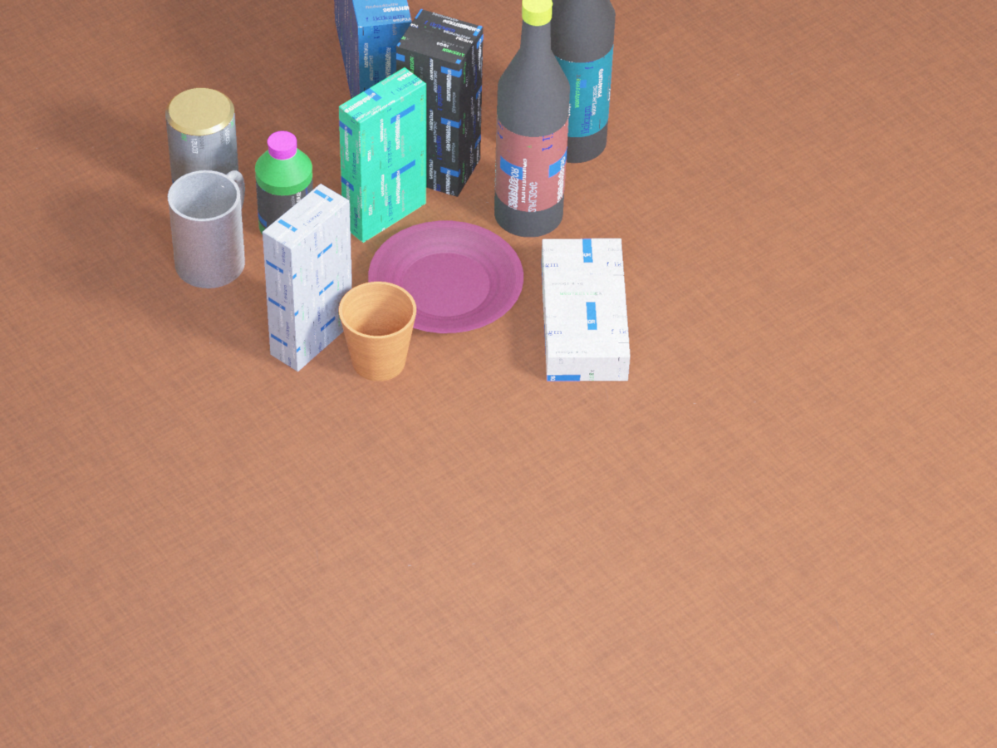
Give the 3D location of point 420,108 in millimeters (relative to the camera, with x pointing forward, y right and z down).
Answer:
(2845, -82, -281)

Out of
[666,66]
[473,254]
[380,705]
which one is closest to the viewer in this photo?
[380,705]

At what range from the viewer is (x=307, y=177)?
9.381 feet

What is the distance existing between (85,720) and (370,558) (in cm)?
32.3

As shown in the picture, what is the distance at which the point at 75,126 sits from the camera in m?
3.029

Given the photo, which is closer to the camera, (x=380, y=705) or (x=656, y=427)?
(x=380, y=705)

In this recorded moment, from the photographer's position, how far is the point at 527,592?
260.8cm

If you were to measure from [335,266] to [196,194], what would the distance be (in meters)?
0.210

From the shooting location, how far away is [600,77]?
2922 millimetres

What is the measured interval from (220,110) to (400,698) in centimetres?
72.4

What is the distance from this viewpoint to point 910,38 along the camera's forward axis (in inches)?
124.32

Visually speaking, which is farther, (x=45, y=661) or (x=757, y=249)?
(x=757, y=249)

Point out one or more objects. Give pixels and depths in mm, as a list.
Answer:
- mug (208,227): 2799 mm

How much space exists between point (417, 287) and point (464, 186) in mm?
164

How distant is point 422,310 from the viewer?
112.10 inches

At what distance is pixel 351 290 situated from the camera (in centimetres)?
276.1

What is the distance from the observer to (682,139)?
9.961ft

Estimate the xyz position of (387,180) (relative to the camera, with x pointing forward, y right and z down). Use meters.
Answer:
(2.880, -0.119, -0.207)
